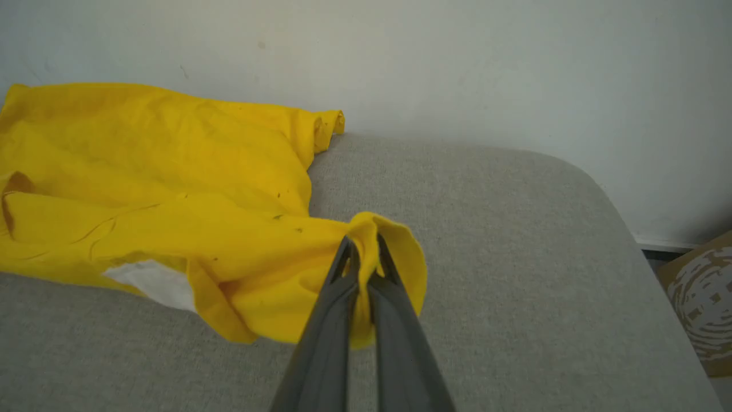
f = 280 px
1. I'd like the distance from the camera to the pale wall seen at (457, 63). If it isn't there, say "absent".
Approximately 365 mm
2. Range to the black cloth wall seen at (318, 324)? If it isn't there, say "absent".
absent
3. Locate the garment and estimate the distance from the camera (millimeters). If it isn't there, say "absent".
(155, 189), 226 mm
